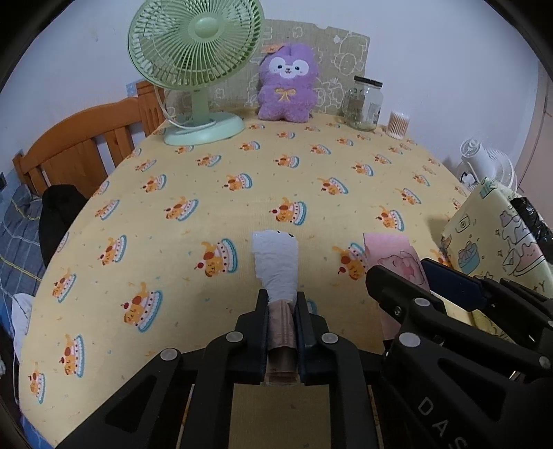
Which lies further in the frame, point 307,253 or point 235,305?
point 307,253

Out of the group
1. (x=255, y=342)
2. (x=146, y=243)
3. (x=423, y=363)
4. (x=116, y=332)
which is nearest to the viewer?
(x=423, y=363)

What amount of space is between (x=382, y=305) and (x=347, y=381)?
5.2 cm

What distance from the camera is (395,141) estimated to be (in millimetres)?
436

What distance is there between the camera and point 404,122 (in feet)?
1.360

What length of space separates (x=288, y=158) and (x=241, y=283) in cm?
21.5

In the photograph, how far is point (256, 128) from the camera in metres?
0.394

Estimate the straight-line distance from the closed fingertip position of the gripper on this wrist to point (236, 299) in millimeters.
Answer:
35

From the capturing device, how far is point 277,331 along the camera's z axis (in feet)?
0.283

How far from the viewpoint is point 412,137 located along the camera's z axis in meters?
0.562

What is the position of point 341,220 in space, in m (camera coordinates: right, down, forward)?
(0.064, -0.022, 0.211)

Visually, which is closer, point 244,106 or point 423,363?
point 423,363

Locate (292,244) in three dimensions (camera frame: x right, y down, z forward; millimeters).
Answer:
(8, 2, 134)

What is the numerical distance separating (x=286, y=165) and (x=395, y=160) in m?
0.221

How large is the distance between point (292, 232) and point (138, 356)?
16.6 centimetres

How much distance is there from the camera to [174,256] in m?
0.169

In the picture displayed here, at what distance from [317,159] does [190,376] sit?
0.310m

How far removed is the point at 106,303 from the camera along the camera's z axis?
0.429ft

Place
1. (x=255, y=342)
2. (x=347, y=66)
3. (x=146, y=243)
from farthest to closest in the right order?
(x=347, y=66) → (x=146, y=243) → (x=255, y=342)

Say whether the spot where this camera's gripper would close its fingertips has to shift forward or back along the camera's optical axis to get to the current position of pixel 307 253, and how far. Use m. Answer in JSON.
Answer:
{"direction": "forward", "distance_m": 0.050}

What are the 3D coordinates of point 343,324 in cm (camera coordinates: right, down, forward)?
(4.5, 5.8, 13.8)

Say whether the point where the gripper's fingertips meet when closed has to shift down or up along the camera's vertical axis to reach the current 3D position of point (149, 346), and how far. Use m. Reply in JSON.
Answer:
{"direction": "down", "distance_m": 0.039}

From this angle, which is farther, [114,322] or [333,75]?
[333,75]

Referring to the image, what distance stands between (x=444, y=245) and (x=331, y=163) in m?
0.196

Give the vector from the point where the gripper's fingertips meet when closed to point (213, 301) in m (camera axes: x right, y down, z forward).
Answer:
(-0.047, 0.009, 0.015)

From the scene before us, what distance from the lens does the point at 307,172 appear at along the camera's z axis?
0.892ft

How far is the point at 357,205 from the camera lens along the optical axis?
230 millimetres
